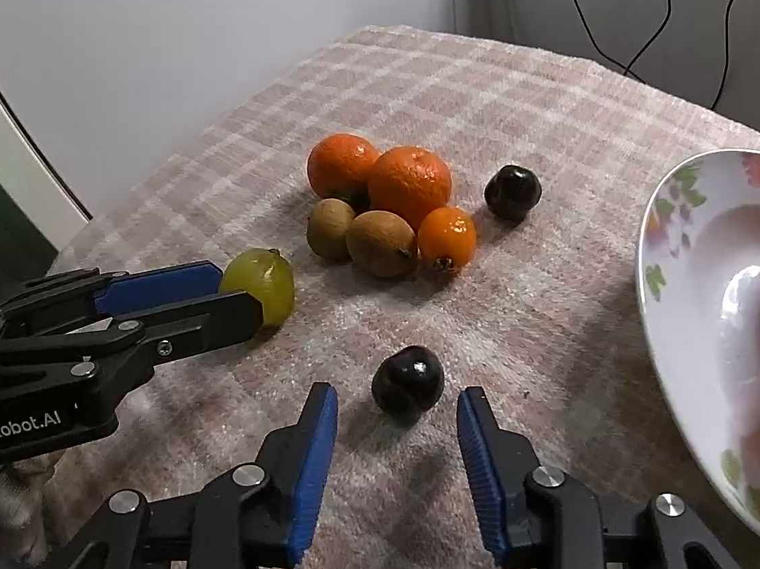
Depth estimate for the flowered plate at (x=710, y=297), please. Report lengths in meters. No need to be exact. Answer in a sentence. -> The distance between the lens and the flowered plate at (x=710, y=297) is 0.13 m.
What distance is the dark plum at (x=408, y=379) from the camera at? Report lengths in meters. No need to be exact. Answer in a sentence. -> The z-distance from the camera to the dark plum at (x=408, y=379) is 0.13 m.
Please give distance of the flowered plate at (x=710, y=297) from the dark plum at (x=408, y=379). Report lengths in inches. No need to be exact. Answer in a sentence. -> Measured point to point, the flowered plate at (x=710, y=297) and the dark plum at (x=408, y=379) are 5 in apart.
